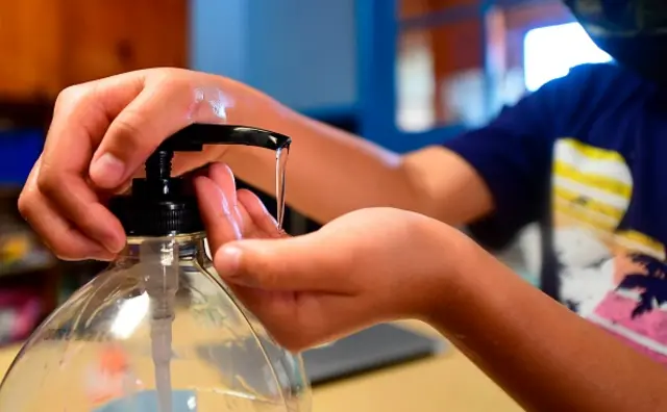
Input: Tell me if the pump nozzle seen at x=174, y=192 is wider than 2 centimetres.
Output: yes
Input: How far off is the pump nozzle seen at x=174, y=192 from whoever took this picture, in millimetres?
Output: Depth: 426 millimetres.
